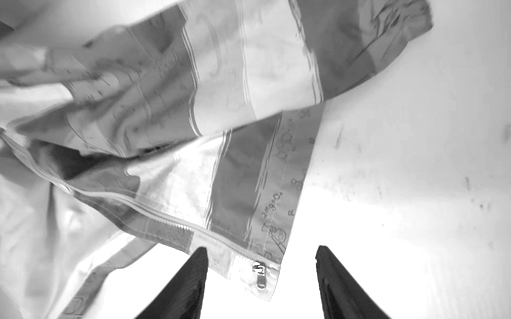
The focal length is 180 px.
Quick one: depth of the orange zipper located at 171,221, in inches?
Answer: I'd say 8.2 inches.
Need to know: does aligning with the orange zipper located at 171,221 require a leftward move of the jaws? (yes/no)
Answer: yes
